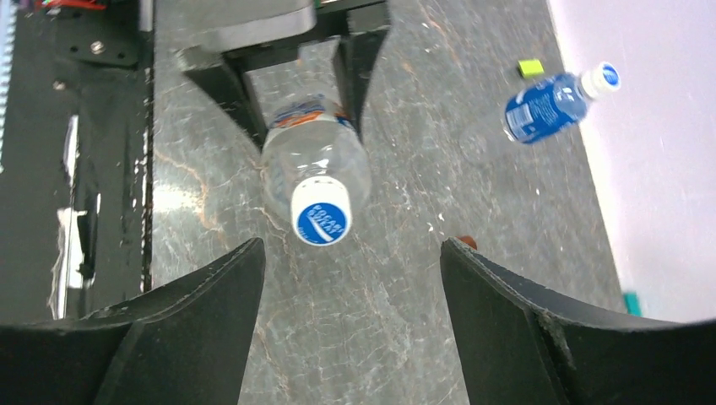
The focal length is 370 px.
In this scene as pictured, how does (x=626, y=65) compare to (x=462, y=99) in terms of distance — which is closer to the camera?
(x=462, y=99)

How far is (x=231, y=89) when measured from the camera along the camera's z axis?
0.635 ft

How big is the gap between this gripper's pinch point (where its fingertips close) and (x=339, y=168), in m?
0.068

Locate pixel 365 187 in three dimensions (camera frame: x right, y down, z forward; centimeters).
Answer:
(0.6, -1.0, 22.7)

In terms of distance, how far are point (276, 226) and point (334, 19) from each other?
0.268 meters

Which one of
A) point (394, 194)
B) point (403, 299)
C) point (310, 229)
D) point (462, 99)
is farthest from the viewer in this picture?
point (462, 99)

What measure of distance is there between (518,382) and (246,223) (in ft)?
1.159

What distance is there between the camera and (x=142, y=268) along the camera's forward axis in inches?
13.70

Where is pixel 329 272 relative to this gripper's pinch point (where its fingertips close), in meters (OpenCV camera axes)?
(-0.029, 0.062, 0.270)

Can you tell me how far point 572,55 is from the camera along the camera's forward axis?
0.717m

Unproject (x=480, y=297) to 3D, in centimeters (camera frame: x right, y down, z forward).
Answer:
(3.5, 2.6, 10.2)

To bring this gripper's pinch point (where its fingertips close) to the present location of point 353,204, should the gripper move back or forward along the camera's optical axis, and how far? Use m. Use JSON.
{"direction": "forward", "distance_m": 0.068}

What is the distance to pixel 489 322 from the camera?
0.095m

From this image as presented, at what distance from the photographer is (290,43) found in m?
0.209

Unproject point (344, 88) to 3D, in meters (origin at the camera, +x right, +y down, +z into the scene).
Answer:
(-0.008, -0.074, 0.234)

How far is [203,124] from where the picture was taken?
1.325ft

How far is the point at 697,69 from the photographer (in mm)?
545

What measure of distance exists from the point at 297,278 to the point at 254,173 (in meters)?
0.128

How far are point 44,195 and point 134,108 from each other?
117 millimetres

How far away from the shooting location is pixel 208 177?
392mm

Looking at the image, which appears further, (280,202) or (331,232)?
(280,202)

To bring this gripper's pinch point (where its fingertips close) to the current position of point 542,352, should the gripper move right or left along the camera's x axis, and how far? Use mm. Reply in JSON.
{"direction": "right", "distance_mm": 37}

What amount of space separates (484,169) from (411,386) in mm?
323

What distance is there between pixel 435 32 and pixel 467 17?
0.292 feet

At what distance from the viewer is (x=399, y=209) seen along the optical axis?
477 millimetres

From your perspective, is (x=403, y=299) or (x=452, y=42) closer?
(x=403, y=299)

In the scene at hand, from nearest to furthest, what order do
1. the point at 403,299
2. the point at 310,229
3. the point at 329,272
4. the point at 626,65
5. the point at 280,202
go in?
the point at 310,229, the point at 280,202, the point at 329,272, the point at 403,299, the point at 626,65
